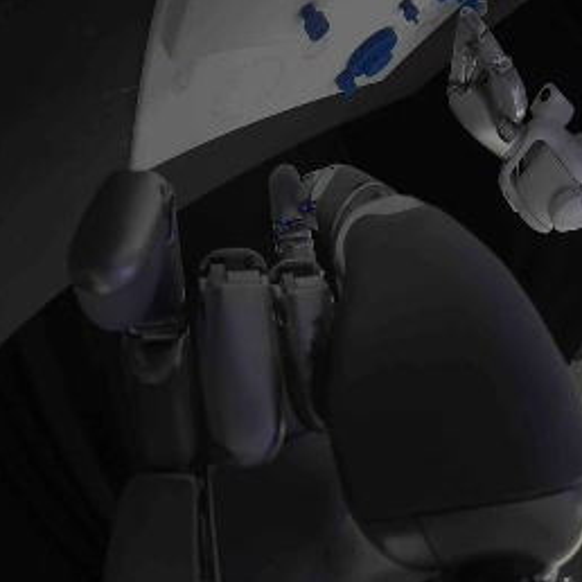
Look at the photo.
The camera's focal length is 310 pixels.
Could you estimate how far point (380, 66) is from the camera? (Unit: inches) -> 10.9 in
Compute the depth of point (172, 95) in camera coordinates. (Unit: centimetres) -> 16.6 cm
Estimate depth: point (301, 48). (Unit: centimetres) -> 20.4 cm
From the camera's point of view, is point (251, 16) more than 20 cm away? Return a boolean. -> False
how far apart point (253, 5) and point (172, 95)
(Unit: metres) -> 0.074 m
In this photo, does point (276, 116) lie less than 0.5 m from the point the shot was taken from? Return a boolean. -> True
